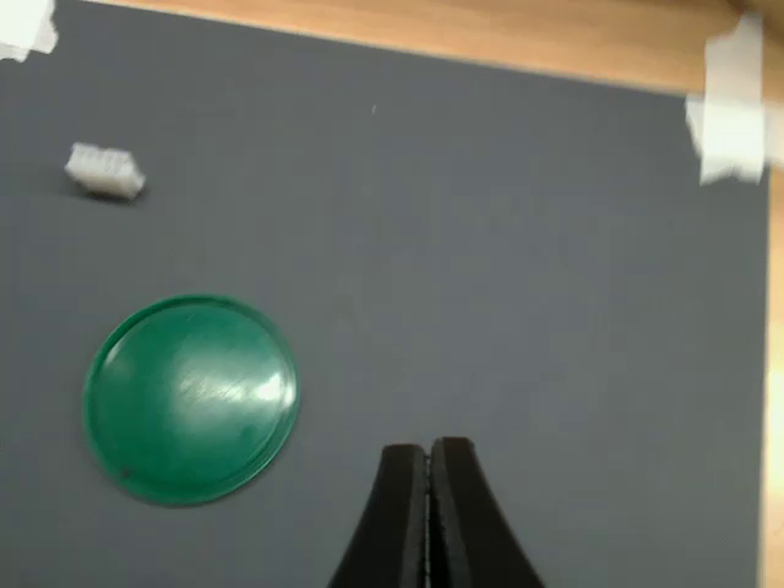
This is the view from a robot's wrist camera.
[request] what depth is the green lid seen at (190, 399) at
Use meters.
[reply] 0.322 meters
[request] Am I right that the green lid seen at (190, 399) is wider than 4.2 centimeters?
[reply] yes
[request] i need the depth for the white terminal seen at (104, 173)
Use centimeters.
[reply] 33.3 centimeters
